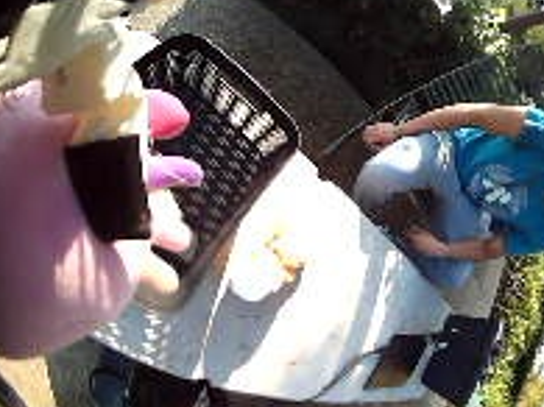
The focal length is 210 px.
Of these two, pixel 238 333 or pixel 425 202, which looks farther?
pixel 425 202

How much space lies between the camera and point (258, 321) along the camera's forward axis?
0.441 m

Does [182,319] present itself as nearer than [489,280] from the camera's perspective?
Yes

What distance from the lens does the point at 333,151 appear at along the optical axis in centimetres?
113.7

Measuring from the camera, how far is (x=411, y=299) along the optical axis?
2.122 feet

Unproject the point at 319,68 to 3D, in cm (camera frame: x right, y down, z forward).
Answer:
(24.7, -82.0, 112.9)

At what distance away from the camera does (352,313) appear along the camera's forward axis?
535 millimetres

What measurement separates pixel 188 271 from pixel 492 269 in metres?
4.258

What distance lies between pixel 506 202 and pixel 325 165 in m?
0.864

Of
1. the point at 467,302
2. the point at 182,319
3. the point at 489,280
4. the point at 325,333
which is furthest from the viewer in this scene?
the point at 489,280

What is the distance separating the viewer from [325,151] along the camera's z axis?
109.0 cm

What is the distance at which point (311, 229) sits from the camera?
19.84 inches

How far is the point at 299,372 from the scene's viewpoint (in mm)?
470

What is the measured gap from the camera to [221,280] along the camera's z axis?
0.419m

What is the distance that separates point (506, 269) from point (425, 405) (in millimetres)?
3167

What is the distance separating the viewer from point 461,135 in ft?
1.937

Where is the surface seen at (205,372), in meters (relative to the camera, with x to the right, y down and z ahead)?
(-0.176, 0.380, 0.393)

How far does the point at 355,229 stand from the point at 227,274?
0.361 meters

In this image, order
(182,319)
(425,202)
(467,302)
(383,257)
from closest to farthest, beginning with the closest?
(182,319)
(383,257)
(425,202)
(467,302)

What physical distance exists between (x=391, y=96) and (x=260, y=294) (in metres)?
1.466

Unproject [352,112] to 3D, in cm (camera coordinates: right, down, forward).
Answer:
(47.9, -57.8, 119.8)

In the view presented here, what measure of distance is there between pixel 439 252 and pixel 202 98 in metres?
0.897

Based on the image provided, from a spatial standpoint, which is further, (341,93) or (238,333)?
(341,93)
